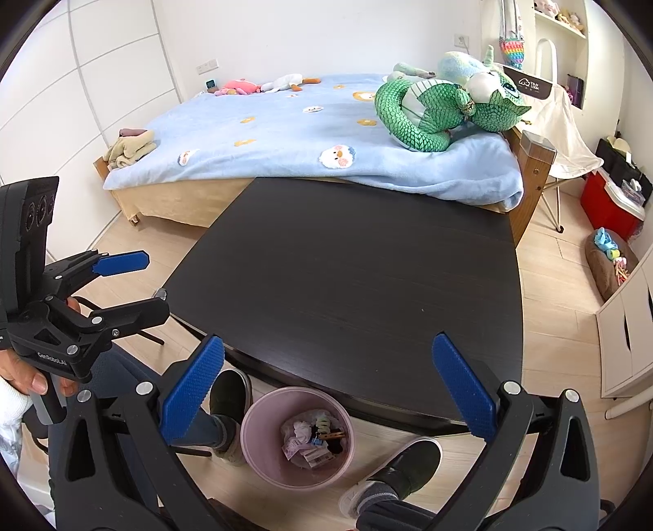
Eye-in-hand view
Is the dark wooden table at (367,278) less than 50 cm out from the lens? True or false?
true
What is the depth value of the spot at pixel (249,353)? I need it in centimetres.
30.2 cm
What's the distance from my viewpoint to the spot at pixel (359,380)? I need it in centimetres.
26.5 cm
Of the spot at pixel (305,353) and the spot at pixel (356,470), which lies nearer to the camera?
the spot at pixel (305,353)
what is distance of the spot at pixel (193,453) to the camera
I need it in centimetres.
45.8 cm
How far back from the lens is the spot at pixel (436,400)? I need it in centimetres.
23.3 cm
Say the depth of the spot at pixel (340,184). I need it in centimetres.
52.2 cm
